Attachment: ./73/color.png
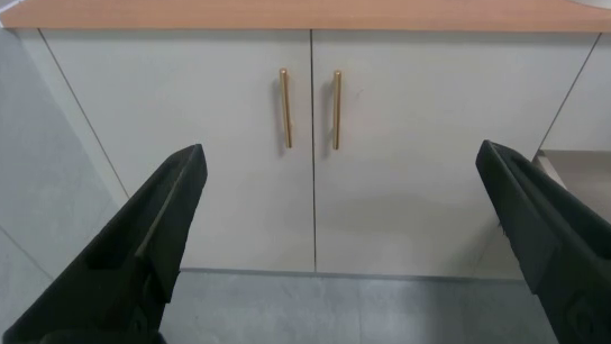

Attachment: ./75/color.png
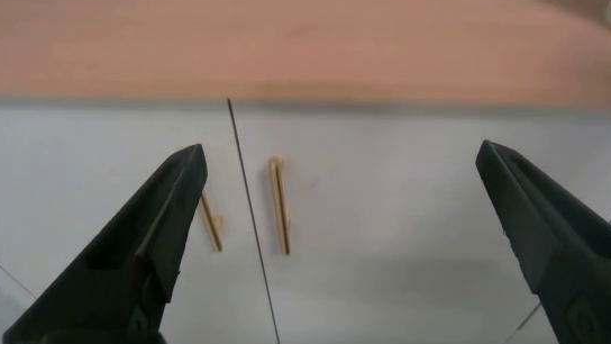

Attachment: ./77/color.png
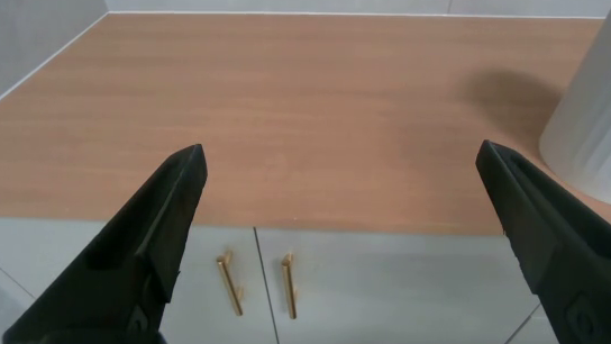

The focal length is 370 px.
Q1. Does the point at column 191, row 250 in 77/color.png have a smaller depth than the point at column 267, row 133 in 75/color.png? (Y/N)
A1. N

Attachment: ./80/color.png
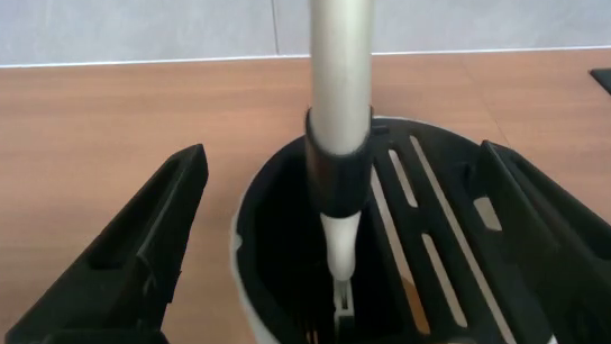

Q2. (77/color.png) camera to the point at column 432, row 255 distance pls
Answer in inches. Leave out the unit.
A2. 18.2

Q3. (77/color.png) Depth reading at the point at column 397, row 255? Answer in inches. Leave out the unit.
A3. 18.4

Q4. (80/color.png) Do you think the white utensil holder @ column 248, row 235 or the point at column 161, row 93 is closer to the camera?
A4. white utensil holder @ column 248, row 235

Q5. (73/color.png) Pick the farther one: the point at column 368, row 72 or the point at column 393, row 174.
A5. point at column 393, row 174

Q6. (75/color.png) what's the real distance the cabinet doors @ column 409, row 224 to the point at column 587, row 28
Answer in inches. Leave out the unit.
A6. 11.4

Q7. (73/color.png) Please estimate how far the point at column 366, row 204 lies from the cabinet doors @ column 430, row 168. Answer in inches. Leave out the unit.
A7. 6.4

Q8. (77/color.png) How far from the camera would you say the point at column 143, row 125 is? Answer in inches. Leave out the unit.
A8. 21.4

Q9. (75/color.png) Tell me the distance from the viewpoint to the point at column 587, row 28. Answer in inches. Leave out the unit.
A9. 15.1

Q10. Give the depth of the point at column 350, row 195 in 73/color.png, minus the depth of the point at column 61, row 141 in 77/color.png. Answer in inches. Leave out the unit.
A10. 10.5

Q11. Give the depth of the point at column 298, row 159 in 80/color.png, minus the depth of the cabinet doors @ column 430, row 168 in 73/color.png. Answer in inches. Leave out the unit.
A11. -20.1

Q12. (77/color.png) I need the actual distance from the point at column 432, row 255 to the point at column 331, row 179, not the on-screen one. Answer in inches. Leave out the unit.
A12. 6.4

